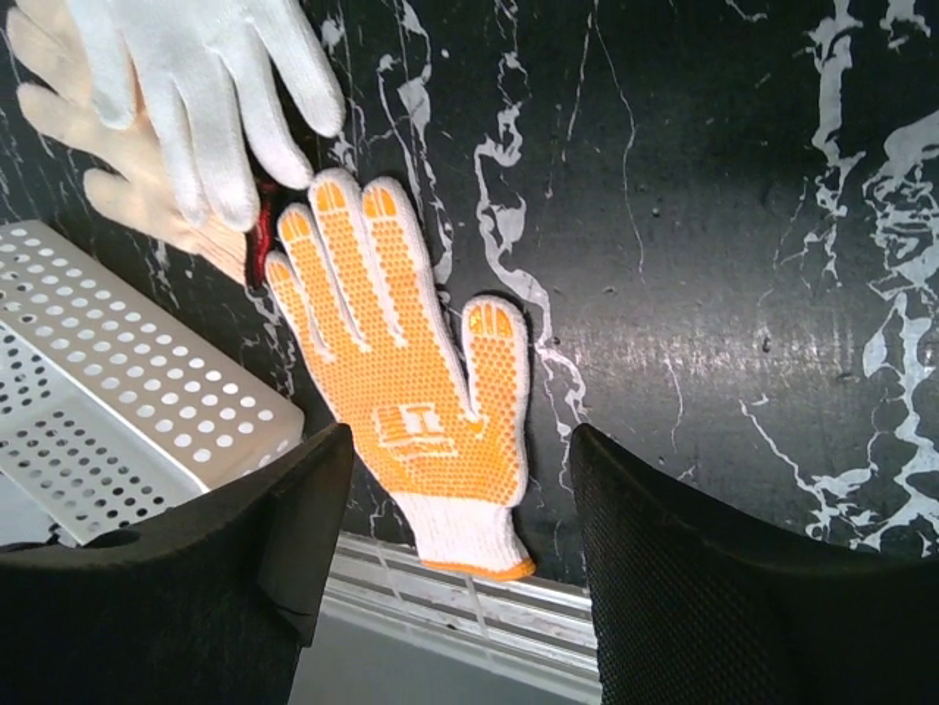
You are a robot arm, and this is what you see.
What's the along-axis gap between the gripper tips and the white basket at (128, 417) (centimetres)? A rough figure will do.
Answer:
10 centimetres
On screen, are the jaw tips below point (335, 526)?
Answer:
no
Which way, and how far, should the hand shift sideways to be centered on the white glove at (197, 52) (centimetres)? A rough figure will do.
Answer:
13 centimetres to the left
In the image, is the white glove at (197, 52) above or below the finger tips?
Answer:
above
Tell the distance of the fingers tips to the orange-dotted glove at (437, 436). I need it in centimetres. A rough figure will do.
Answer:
16 centimetres
